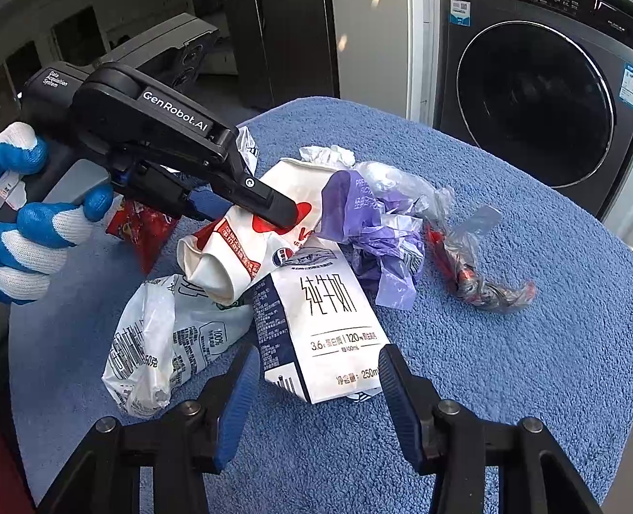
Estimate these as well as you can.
The photo places the white milk carton located at (324,326) at a depth of 14.5 cm.
As the crow flies, the white milk carton located at (324,326) to the washing machine located at (541,99) is 82.7 cm.
Between the surface at (107,82) and the white plastic pouch located at (161,345), the distance is 11.7 cm.
The estimated depth of the surface at (466,436) from the camera is 5.8 cm.
